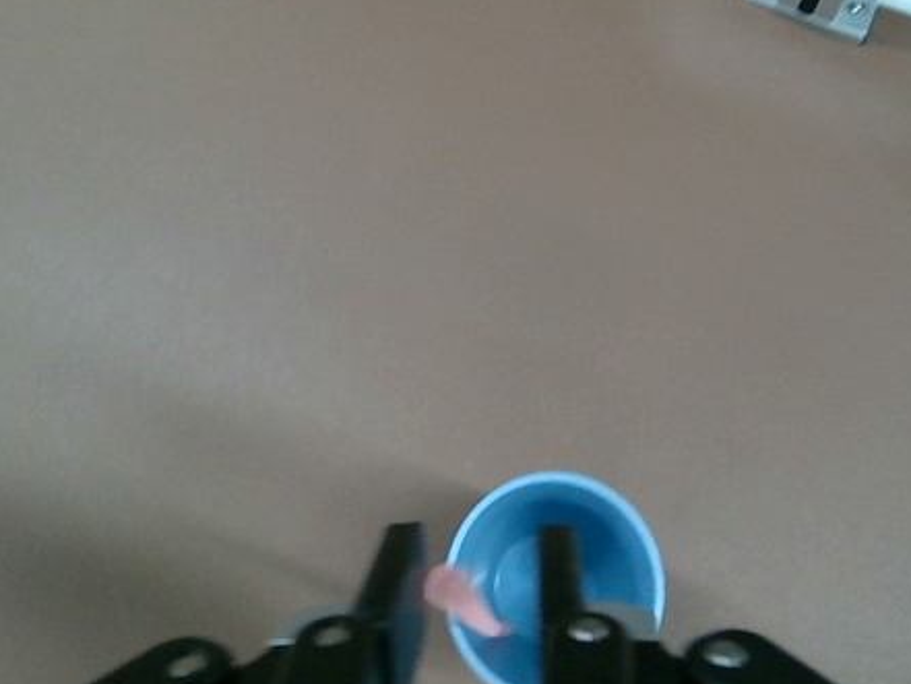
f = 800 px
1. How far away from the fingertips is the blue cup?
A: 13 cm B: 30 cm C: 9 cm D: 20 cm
D
